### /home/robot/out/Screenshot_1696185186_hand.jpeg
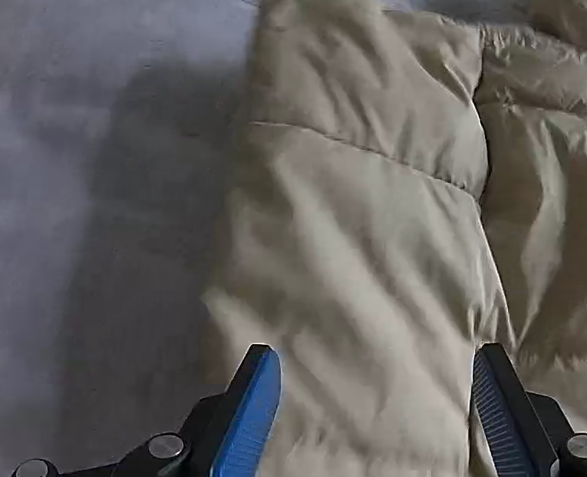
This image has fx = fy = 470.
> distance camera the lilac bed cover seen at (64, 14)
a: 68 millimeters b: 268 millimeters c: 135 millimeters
b
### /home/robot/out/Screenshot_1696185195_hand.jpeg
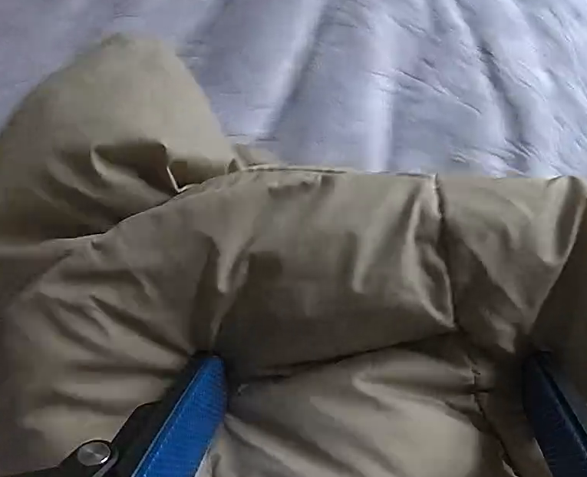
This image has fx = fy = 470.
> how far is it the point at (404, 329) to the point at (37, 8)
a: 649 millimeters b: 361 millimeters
b
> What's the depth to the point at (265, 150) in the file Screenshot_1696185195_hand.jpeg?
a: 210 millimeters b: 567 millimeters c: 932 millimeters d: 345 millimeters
a
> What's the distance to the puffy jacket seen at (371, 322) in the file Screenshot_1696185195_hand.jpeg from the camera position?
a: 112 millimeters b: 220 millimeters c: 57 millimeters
a
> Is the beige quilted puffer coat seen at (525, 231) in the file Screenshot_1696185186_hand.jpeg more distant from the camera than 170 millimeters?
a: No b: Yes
b
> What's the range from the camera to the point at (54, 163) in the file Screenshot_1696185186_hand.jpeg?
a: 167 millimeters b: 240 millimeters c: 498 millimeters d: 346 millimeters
b
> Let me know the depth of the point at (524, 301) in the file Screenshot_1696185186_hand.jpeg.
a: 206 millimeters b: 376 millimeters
a
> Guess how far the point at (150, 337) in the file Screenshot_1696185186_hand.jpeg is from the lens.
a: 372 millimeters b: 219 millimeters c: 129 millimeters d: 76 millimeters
b
